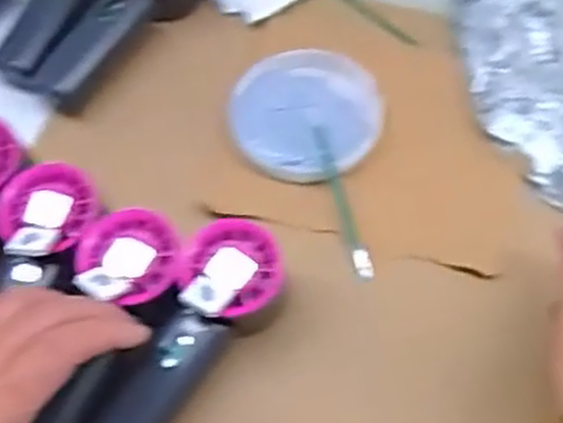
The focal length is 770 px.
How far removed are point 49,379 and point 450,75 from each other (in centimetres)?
34.3

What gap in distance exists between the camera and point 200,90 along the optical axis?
0.600 m

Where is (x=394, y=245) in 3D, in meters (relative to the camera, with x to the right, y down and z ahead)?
(0.075, 0.022, 0.497)

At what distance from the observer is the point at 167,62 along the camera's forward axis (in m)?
0.599

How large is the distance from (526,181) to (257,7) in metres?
0.241

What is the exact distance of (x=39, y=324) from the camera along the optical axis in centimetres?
38.1

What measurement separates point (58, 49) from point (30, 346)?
265 mm

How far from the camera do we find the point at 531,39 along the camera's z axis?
52.6 cm

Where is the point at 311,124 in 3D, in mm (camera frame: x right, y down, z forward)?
(22, -57, 512)

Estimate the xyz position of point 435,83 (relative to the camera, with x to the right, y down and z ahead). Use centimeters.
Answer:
(11.4, -9.3, 55.3)

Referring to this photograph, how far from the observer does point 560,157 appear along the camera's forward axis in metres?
0.491

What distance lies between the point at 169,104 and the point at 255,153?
11.2 centimetres

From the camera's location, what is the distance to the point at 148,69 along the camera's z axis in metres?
0.601

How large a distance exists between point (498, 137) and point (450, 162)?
0.036 metres

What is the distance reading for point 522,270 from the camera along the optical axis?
0.468m

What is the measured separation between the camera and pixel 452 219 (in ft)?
1.638

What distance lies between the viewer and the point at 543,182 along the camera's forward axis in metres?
0.495

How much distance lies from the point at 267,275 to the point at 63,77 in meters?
0.221
